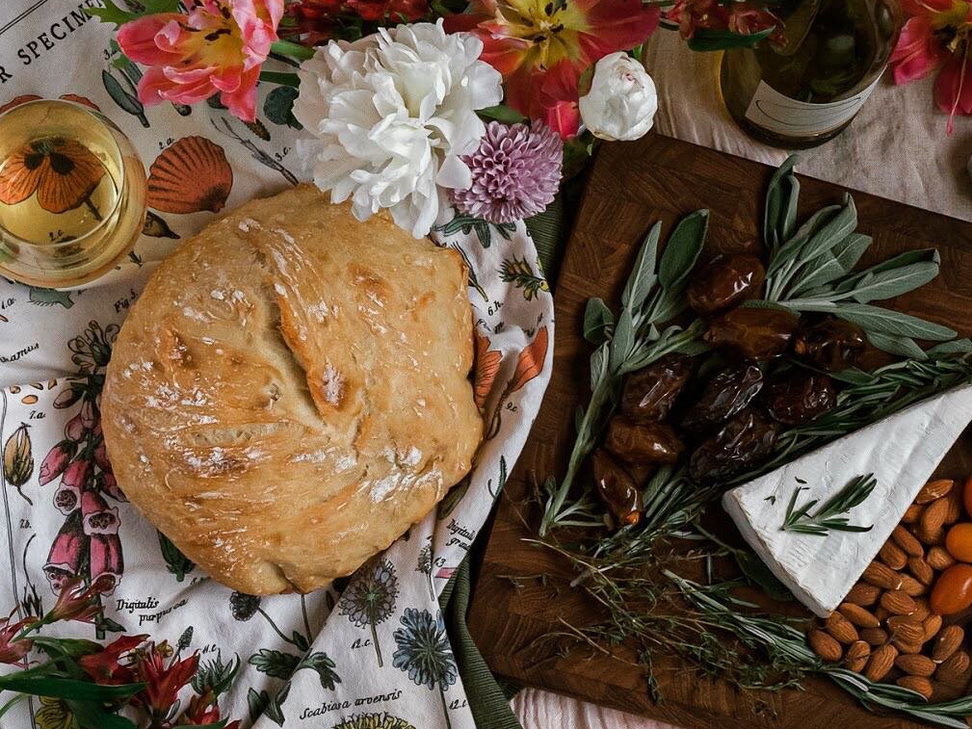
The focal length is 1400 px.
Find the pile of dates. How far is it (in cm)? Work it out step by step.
Position in the image: (722, 388)
Edges: (598, 493), (827, 316)
Apparent size = √((827 − 598)² + (493 − 316)²) = 289 px
Real size ≈ 15.4 cm
Depth = focal length × real size / apparent size = 1400 × 15.4 / 289 = 74.6 cm
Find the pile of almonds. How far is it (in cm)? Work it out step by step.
Position in the image: (901, 606)
Edges: (880, 681), (936, 481)
Apparent size = √((936 − 880)² + (681 − 481)²) = 208 px
Real size ≈ 11.4 cm
Depth = focal length × real size / apparent size = 1400 × 11.4 / 208 = 76.7 cm
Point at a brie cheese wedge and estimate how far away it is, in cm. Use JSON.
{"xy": [831, 473], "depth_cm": 75.0}
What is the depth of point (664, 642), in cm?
75.1
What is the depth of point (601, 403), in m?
0.760
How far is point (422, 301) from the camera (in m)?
0.705
